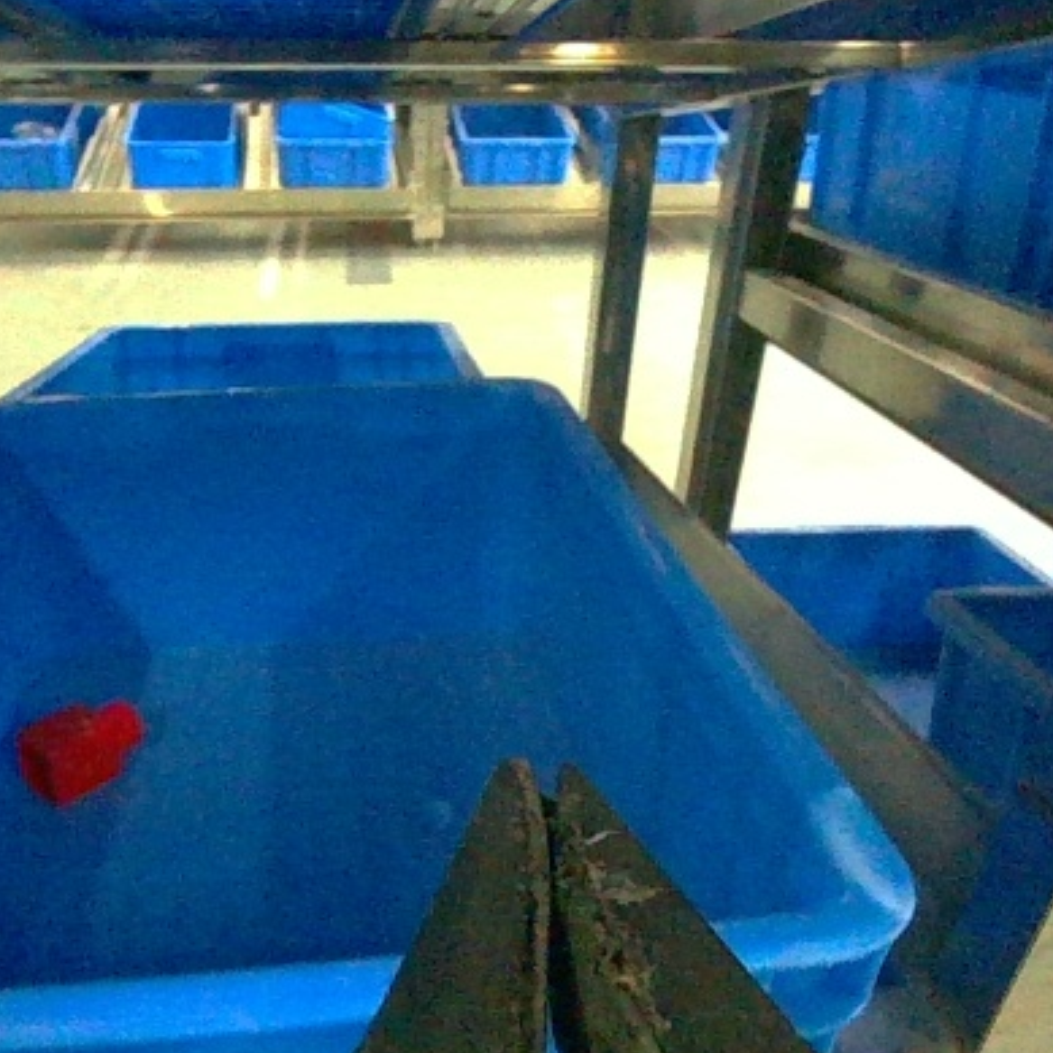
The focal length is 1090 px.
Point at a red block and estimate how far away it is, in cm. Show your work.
Location: (82, 748)
Endpoints: (21, 778), (142, 718)
Size in pixels = sqrt((142 - 21)**2 + (778 - 718)**2) = 135 px
True size ~ 6.4 cm
Depth = focal length * true size / size in pixels = 1090 * 6.4 / 135 = 51.7 cm
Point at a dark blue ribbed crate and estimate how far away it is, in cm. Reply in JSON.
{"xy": [710, 715], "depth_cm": 34.4}
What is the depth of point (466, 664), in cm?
64.3
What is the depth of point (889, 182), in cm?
90.9
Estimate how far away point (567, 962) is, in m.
0.08
